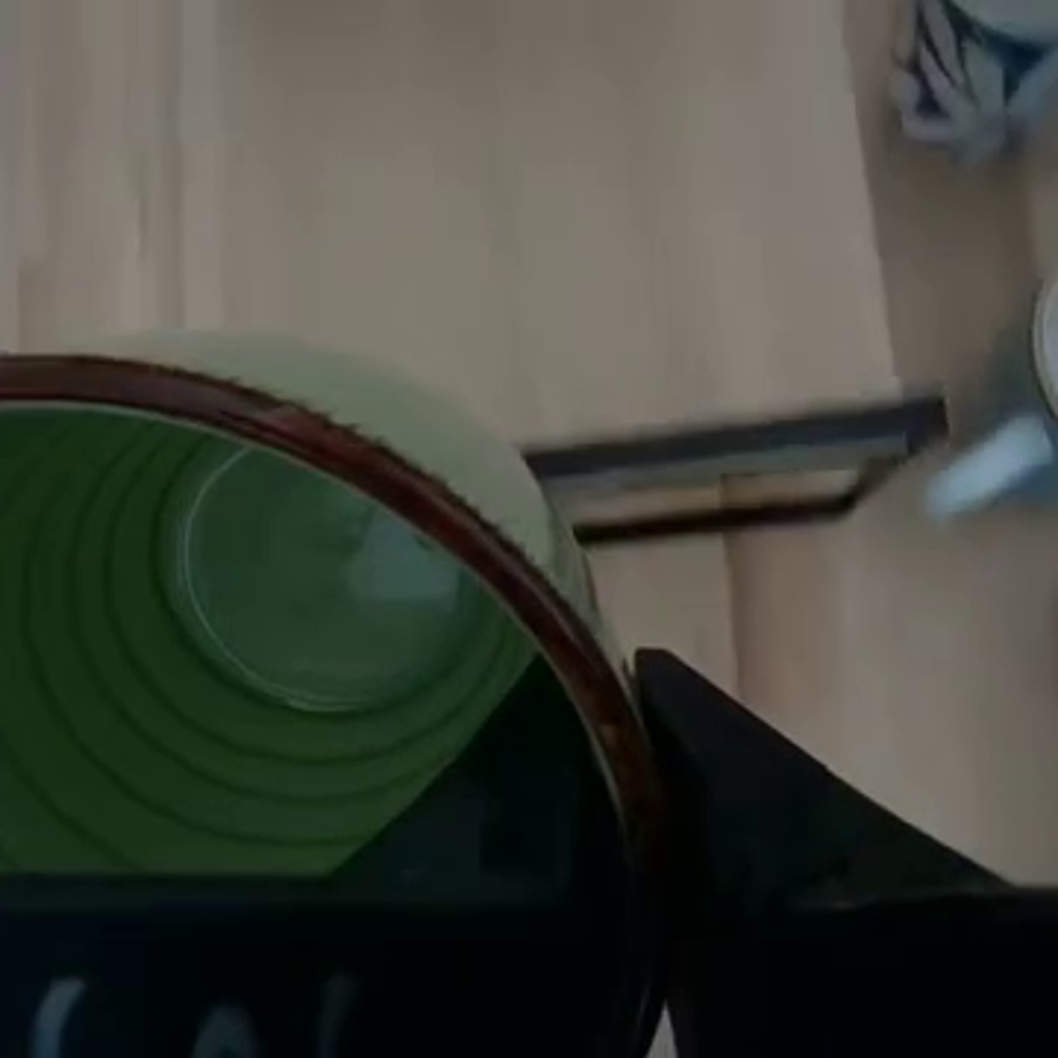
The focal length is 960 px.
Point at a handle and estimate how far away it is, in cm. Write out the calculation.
Pixel: (1012, 454)
Edge pixels: (929, 511), (1047, 429)
Size in the image = sqrt((1047 - 929)^2 + (511 - 429)^2) = 144 px
True size: about 4.4 cm
Depth = focal length * true size / size in the image = 960 * 4.4 / 144 = 29.3 cm
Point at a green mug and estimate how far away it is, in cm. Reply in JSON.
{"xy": [66, 615], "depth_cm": 13.6}
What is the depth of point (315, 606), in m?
0.156
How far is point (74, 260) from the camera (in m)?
0.479
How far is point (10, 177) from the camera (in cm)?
48.9
